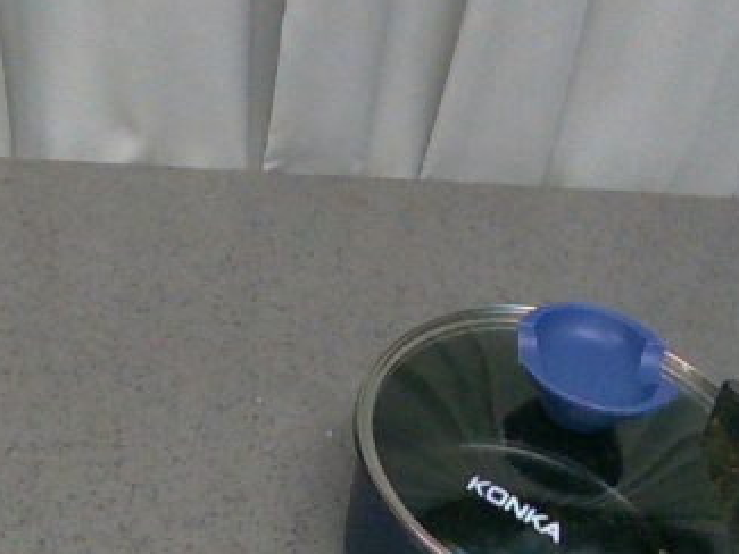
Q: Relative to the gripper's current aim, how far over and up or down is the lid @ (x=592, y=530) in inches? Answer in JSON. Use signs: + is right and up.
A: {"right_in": 4.6, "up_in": -7.4}
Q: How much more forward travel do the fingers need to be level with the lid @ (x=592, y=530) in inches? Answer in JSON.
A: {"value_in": 6.0}
